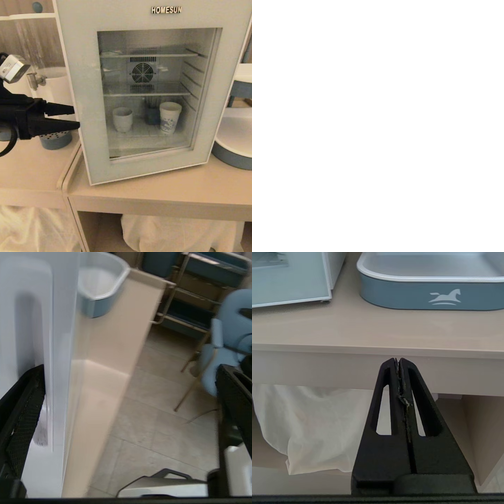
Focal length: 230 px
Prompt: What distance separates the long recessed handle at (27,322) from the camera?
Options: 54 mm | 29 mm | 99 mm | 181 mm
Response: 99 mm

Prompt: What distance separates pixel (89,370) from the camera?
Options: 502 mm | 796 mm | 1263 mm | 316 mm
Response: 502 mm

Prompt: What distance separates pixel (241,303) from the camera?
Options: 727 mm | 1460 mm
Response: 1460 mm

Prompt: What distance separates pixel (104,341) from the camera?
Options: 1092 mm | 581 mm
Response: 581 mm

Prompt: What distance separates pixel (205,461) from the camera?
Options: 1580 mm | 826 mm
Response: 1580 mm

